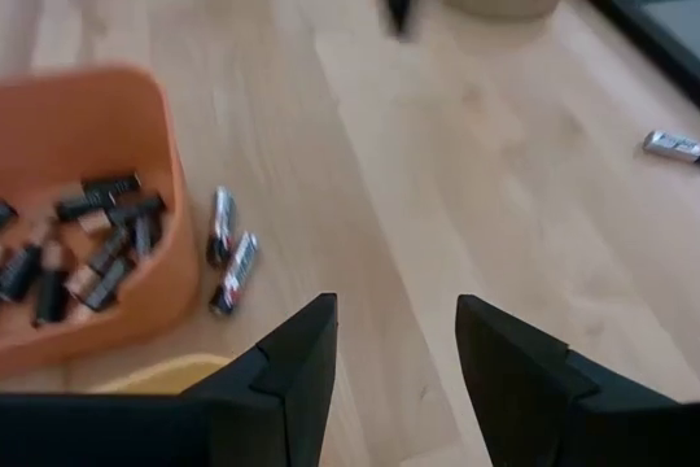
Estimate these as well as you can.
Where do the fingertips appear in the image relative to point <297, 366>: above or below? Above.
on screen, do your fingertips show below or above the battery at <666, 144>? Below.
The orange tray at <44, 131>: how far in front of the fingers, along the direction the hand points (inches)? 6.2 in.
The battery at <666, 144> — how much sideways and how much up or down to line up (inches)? 8.8 in right and 0.3 in up.
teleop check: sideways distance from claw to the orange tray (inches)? 7.9 in left.
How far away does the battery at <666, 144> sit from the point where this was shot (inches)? 12.6 in.
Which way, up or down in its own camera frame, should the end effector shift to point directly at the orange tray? Up.
